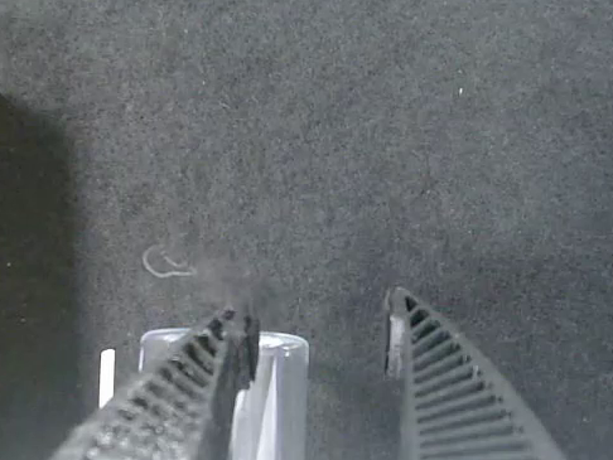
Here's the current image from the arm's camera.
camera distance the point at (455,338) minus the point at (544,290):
-4.8 centimetres
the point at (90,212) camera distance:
17.9 centimetres
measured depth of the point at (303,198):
17.4 centimetres
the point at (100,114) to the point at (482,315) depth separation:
2.6 centimetres
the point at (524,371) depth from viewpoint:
15.7 centimetres
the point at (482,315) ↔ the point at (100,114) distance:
13.4 centimetres
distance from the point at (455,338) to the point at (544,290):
6.1 centimetres
